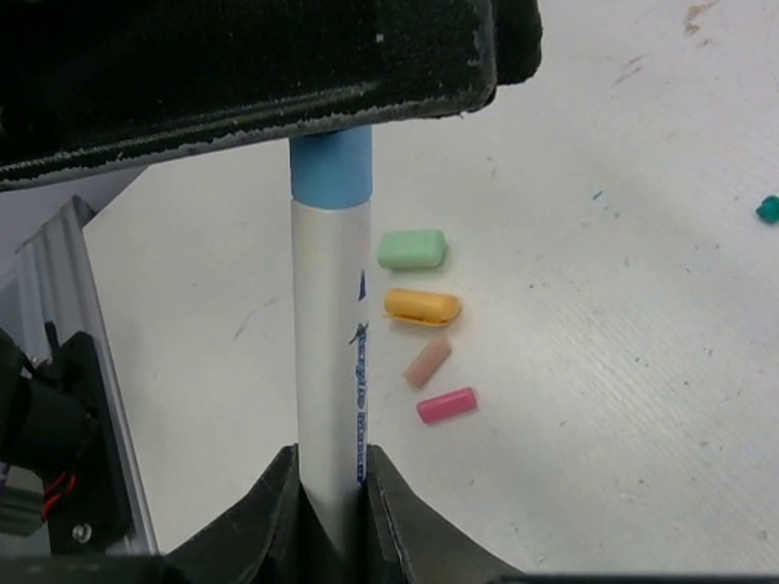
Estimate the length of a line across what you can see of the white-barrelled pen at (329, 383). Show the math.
Real size ~ 1.2 cm
Edges: (296, 383), (365, 383)
Size in pixels = 365 - 296 = 69 px
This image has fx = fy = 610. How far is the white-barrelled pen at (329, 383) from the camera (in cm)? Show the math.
Distance = focal length * real size / size in pixels = 610 * 1.2 / 69 = 10.6 cm
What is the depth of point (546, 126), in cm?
37.2
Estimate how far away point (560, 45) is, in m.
0.39
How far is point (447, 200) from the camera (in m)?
0.39
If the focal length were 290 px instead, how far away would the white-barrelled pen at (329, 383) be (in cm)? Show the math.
Distance = focal length * real size / size in pixels = 290 * 1.2 / 69 = 5.0 cm
